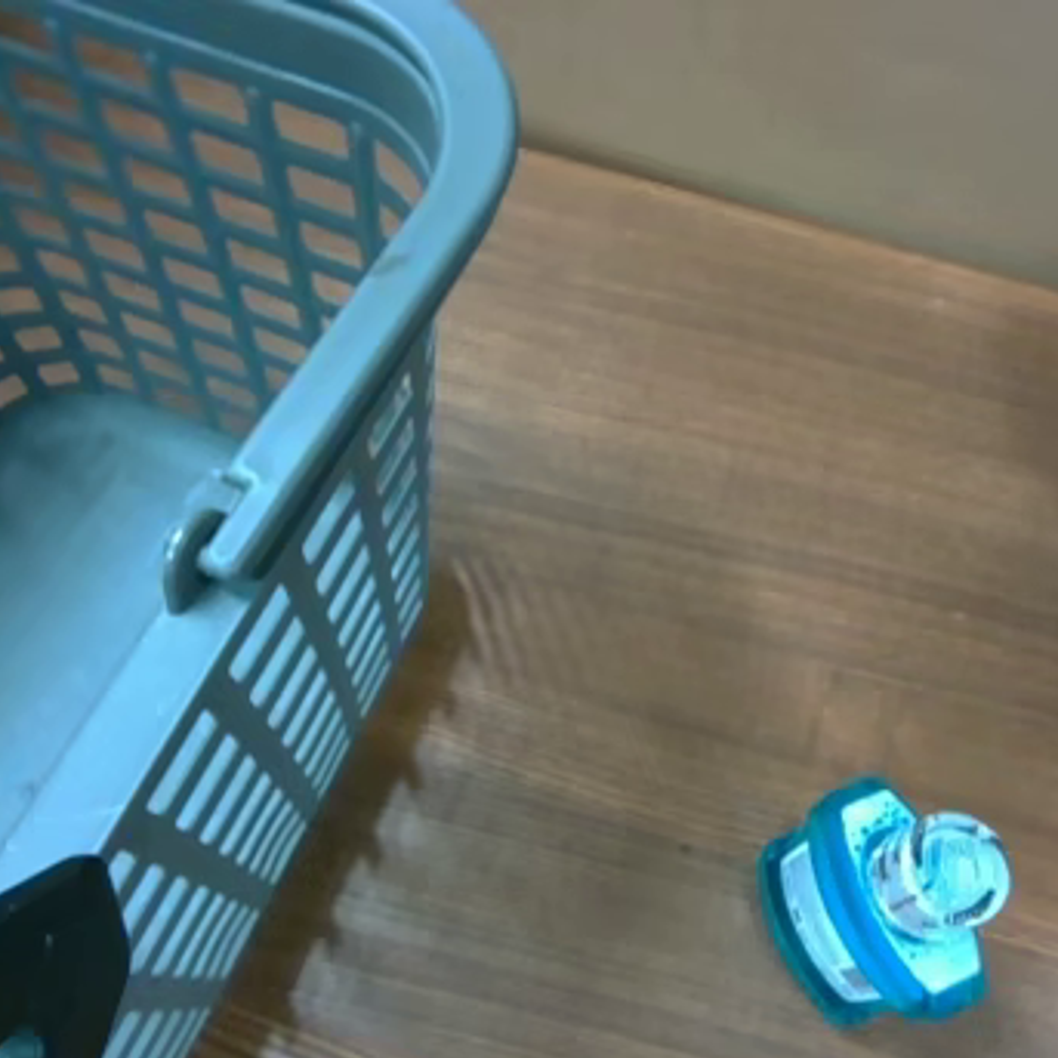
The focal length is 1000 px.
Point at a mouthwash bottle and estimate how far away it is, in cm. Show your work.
Location: (883, 877)
Opposite edges: (878, 778), (894, 1008)
Size in the image = √((894 - 878)² + (1008 - 778)²) = 231 px
Real size ≈ 7.2 cm
Depth = focal length × real size / size in the image = 1000 × 7.2 / 231 = 31.2 cm
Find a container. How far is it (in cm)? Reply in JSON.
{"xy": [60, 235], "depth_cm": 40.5}
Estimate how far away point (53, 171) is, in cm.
35.6
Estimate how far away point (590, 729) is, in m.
0.468
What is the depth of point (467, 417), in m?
0.540
